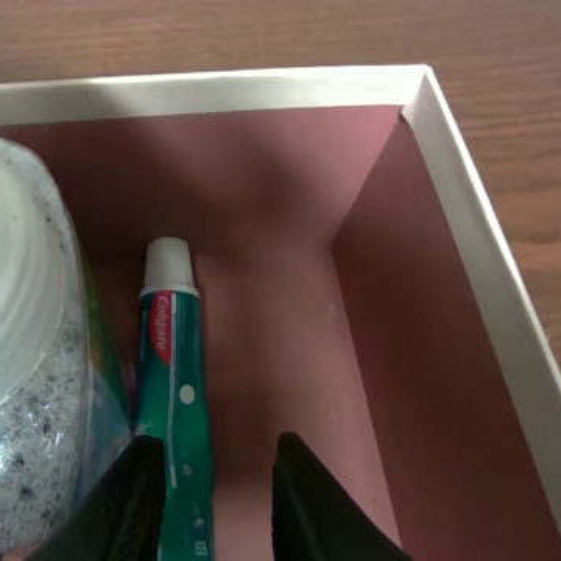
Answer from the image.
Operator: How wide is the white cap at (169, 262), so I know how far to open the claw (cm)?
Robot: Approx. 1.6 cm
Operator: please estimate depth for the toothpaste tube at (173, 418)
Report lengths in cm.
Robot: Approx. 15.7 cm
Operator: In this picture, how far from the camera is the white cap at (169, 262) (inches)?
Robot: Approx. 7.1 in
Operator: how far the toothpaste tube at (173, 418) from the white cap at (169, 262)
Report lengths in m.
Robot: Approx. 0.054 m
